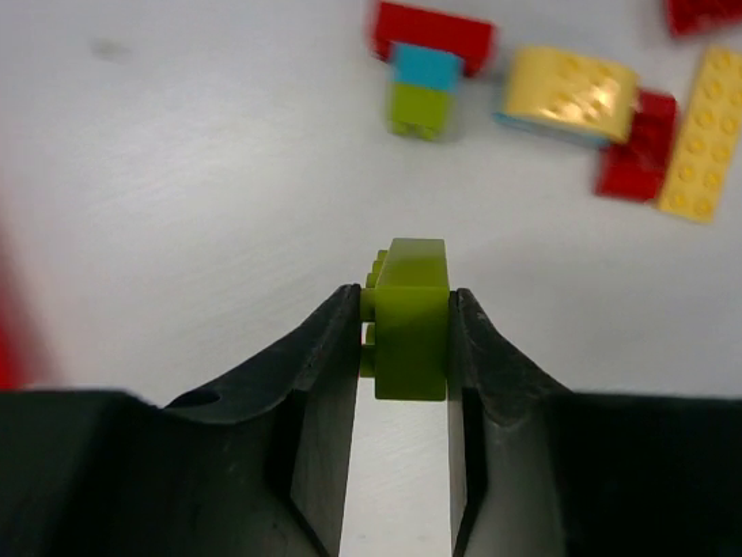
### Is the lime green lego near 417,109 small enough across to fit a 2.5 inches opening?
yes

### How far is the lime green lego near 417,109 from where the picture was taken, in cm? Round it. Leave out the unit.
26

